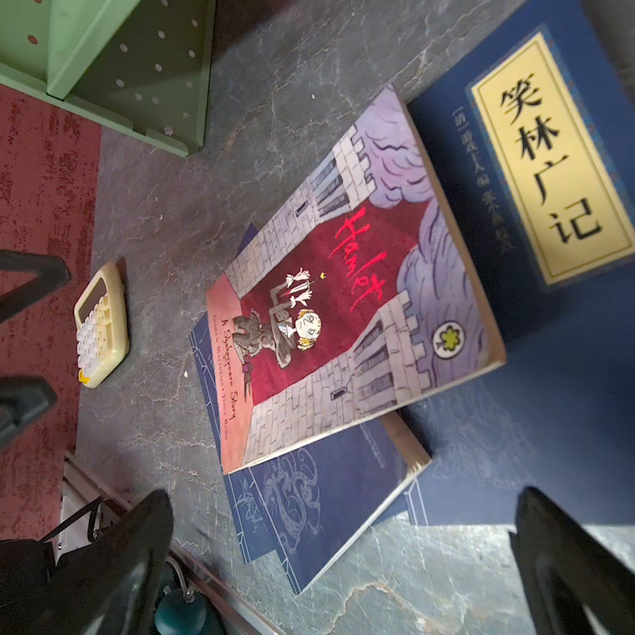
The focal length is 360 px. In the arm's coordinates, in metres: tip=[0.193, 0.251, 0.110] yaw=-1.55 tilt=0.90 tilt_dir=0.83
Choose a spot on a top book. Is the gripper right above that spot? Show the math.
Top book: at (350, 316)
Going straight down, the gripper lands at: (463, 454)
Gap right in the image: about -0.043 m
Gap up in the image: about 0.056 m
Image right, in the arm's axes = (cos(yaw), sin(yaw)) = (cos(-1.55), sin(-1.55)) = (0.021, -1.000)
Image up, in the arm's axes = (-sin(yaw), cos(yaw)) = (1.000, 0.021)
Move = gap right * image right + gap up * image up = -0.043 * (0.021, -1.000) + 0.056 * (1.000, 0.021) = (0.055, 0.044) m
Target = tip + move = (0.193, 0.251) + (0.055, 0.044) = (0.248, 0.295) m
Length of the move = sqrt(0.055^2 + 0.044^2) = 0.070 m
Lined up (within 0.02 m)? 0.070 >= 0.02, so no
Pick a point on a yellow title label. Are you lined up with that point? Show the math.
Yellow title label: at (572, 212)
Going straight down, the gripper lands at: (463, 454)
Gap right in the image: about 0.045 m
Gap up in the image: about 0.089 m
Image right, in the arm's axes = (cos(yaw), sin(yaw)) = (cos(-1.55), sin(-1.55)) = (0.021, -1.000)
Image up, in the arm's axes = (-sin(yaw), cos(yaw)) = (1.000, 0.021)
Move = gap right * image right + gap up * image up = 0.045 * (0.021, -1.000) + 0.089 * (1.000, 0.021) = (0.090, -0.043) m
Target = tip + move = (0.193, 0.251) + (0.090, -0.043) = (0.283, 0.208) m
Length of the move = sqrt(0.090^2 + (-0.043)^2) = 0.100 m
Lined up (within 0.02 m)? 0.100 >= 0.02, so no
